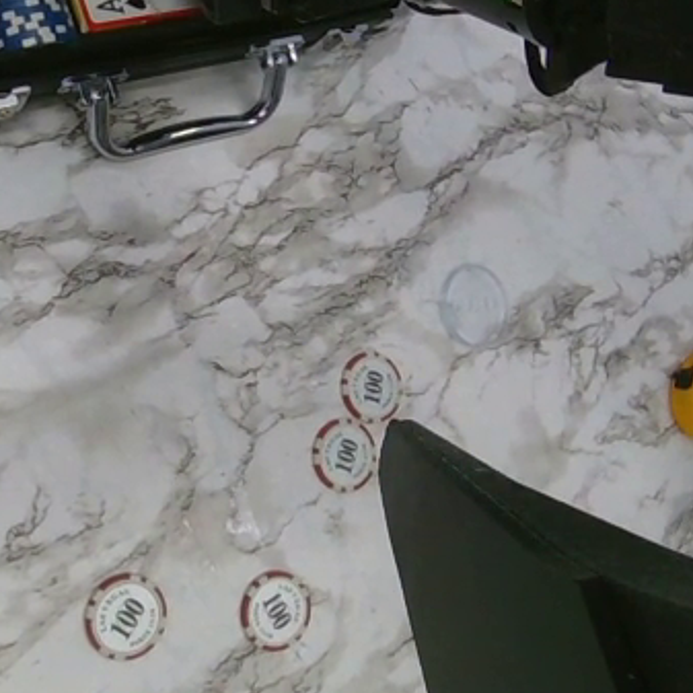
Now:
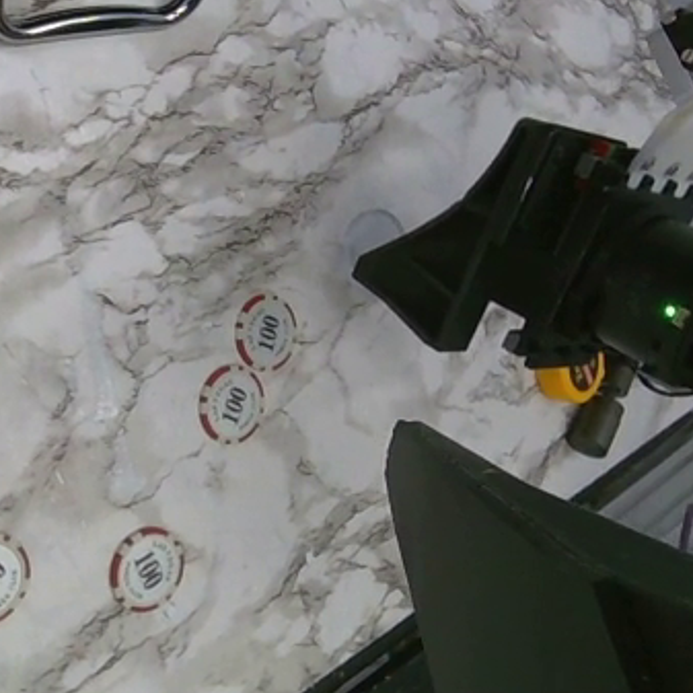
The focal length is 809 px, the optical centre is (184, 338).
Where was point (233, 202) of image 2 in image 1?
[327, 272]
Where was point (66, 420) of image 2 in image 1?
[190, 474]
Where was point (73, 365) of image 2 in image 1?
[192, 425]
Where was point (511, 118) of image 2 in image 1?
[605, 166]
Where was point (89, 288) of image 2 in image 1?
[202, 357]
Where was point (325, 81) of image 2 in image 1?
[406, 155]
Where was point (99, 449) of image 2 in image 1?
[222, 499]
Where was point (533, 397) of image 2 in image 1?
[672, 438]
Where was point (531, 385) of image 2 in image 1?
[668, 425]
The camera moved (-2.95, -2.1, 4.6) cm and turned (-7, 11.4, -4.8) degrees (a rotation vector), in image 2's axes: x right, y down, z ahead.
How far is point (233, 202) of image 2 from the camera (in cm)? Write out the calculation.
Match in image 1: (327, 272)
Lens distortion: small
Corrected for the turn = (327, 272) rotated by (7, -11.4, 4.8) degrees = (175, 178)
Parallax in x = 175 - 233 = -58 px
Pixels from centre = 175 - 184 = -9 px
Depth = (focal length * move right - pixels from centre * move ahead) / parallax = (809 * (-2.95) - (-9) * 4.6) / (-58) = (-2386.55 - (-41.4)) / (-58) = -2345.15 / (-58) = 40.4 cm
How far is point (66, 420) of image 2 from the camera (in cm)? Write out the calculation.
Match in image 1: (190, 474)
Lens distortion: small
Corrected for the turn = (190, 474) rotated by (7, -11.4, 4.8) degrees = (21, 369)
Parallax in y = 369 - 420 = -51 px
Pixels from centre = 369 - 338 = 31 px
Depth = (focal length * move down - pixels from centre * move ahead) / parallax = (809 * (-2.1) - 31 * 4.6) / (-51) = (-1698.9 - 142.6) / (-51) = -1841.5 / (-51) = 36.1 cm
